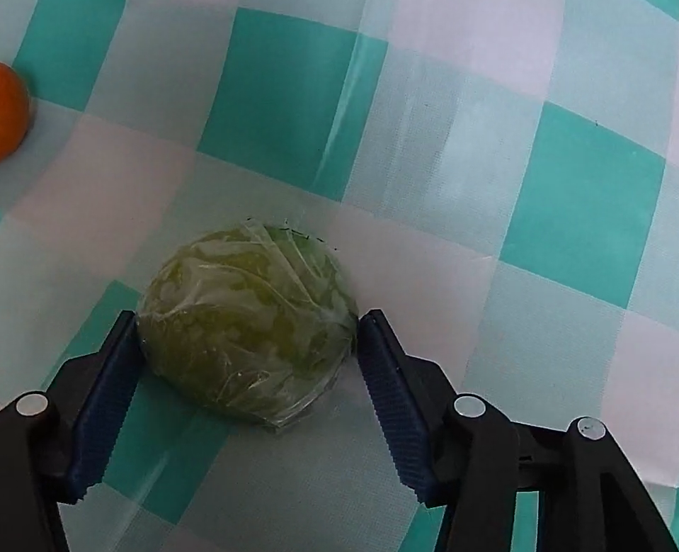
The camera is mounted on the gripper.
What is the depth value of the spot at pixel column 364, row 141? 139 millimetres
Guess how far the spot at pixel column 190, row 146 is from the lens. 148 millimetres
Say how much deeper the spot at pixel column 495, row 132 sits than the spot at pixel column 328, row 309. 24 millimetres
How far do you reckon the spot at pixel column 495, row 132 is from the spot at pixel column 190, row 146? 108 millimetres
